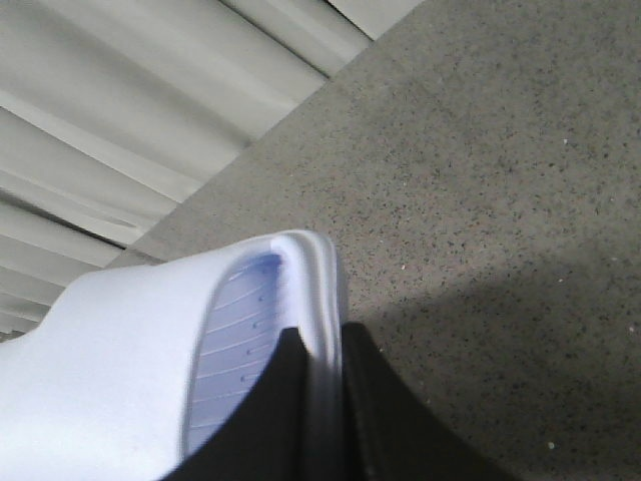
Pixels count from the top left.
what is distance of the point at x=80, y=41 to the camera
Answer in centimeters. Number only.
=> 61.0
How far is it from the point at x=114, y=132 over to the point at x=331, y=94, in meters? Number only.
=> 0.320
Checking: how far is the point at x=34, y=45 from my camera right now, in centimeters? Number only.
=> 59.6
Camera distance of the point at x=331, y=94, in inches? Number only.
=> 22.8
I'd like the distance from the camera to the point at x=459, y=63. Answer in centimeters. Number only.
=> 42.0
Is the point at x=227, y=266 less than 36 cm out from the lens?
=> yes
